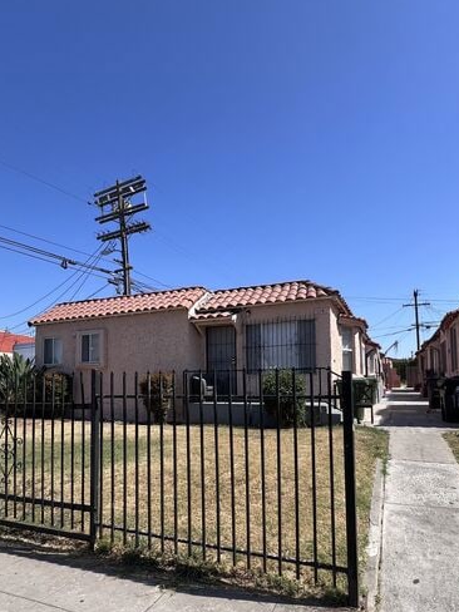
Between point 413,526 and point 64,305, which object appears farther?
point 64,305

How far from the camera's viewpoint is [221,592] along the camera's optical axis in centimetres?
307

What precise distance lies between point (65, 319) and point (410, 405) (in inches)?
614

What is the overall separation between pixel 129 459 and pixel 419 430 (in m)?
7.36

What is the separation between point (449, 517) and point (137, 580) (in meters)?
3.57

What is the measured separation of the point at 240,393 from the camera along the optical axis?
526 inches

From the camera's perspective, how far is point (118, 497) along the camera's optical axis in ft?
17.8

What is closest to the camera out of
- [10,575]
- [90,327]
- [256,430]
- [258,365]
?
[10,575]

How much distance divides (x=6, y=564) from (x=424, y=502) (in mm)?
4868

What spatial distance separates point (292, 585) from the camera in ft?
10.1

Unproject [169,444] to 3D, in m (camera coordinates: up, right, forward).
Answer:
(-3.17, -1.34, 8.95)

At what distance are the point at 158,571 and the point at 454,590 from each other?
256cm

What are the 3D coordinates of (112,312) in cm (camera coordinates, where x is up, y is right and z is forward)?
(-38, -430, 1547)

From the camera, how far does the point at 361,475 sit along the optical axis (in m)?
5.97

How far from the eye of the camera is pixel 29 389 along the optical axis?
14.8m

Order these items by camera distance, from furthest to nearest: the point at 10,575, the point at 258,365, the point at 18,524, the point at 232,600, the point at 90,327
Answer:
the point at 90,327, the point at 258,365, the point at 18,524, the point at 10,575, the point at 232,600

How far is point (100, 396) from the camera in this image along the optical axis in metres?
4.04

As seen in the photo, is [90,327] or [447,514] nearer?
[447,514]

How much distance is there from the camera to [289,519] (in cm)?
441

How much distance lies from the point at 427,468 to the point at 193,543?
15.4ft

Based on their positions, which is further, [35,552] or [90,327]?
[90,327]

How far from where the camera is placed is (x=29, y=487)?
5.93m

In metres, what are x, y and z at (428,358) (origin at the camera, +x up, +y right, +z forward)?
(-3.68, 13.69, 27.05)
